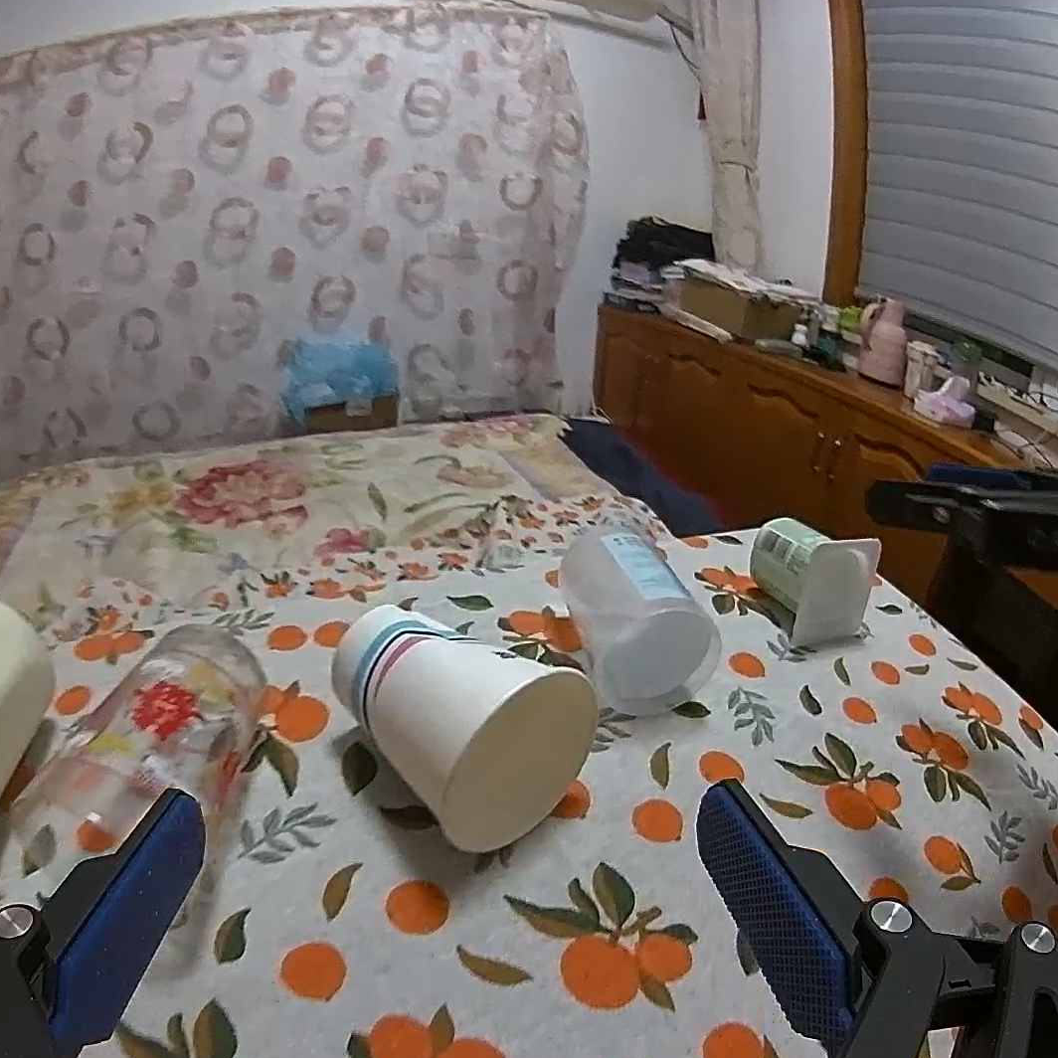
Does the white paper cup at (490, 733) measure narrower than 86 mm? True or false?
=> True.
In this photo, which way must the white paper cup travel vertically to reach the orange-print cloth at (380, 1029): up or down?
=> down
